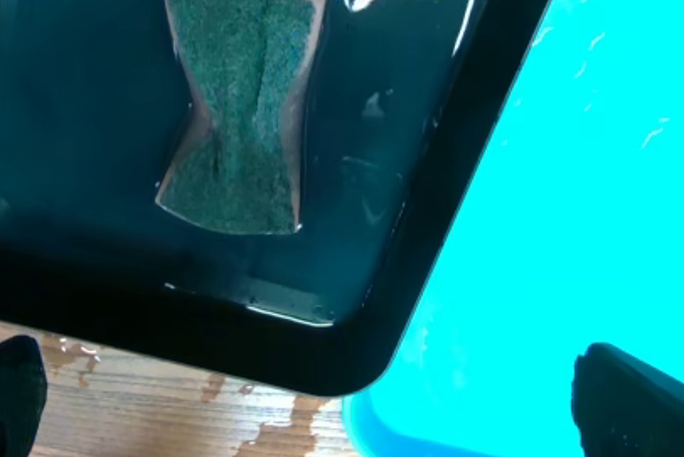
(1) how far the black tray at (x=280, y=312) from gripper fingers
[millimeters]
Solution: The black tray at (x=280, y=312) is 152 millimeters away.
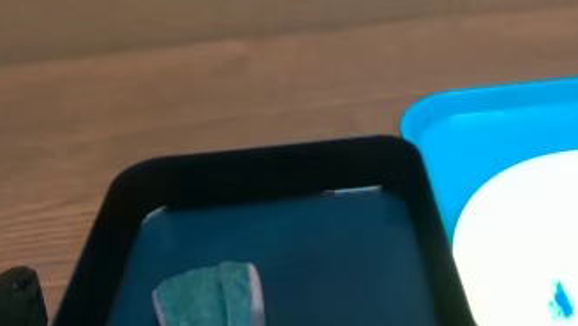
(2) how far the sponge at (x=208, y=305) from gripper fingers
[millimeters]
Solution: The sponge at (x=208, y=305) is 197 millimeters away.
